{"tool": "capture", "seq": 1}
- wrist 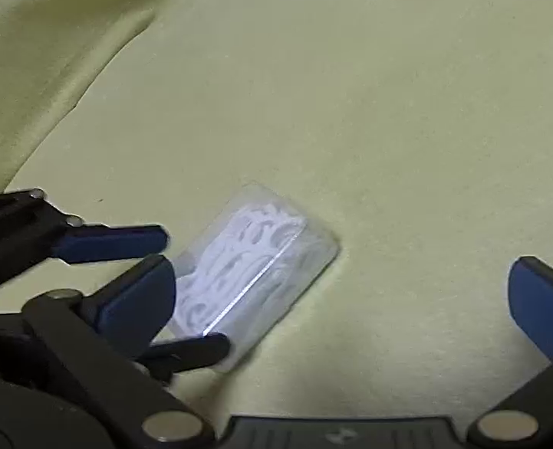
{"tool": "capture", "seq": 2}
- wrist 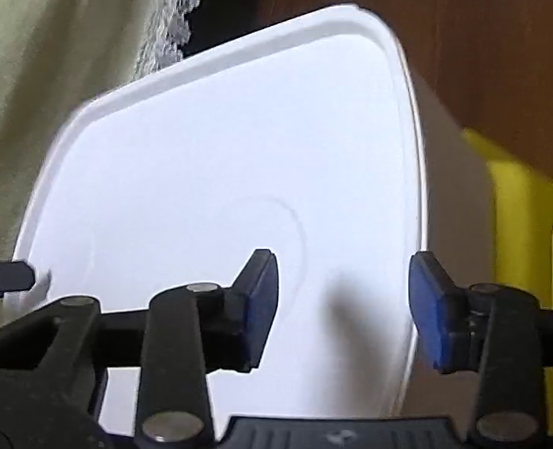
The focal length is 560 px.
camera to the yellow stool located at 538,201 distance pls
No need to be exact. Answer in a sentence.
I'd estimate 0.30m.

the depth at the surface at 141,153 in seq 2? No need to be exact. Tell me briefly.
About 0.32m.

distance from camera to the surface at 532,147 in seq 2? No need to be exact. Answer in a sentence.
It's about 0.46m away.

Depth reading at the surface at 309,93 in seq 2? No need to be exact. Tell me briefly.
Depth: 0.23m.

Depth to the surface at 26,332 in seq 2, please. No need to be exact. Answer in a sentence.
It's roughly 0.09m from the lens.

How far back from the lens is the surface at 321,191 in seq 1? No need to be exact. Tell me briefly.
0.30m.

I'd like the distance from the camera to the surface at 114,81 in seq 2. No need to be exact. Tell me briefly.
0.63m or so.

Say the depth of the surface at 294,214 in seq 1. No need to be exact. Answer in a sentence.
I'd estimate 0.28m.

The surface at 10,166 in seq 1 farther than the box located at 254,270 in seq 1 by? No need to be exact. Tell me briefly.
0.39m farther.

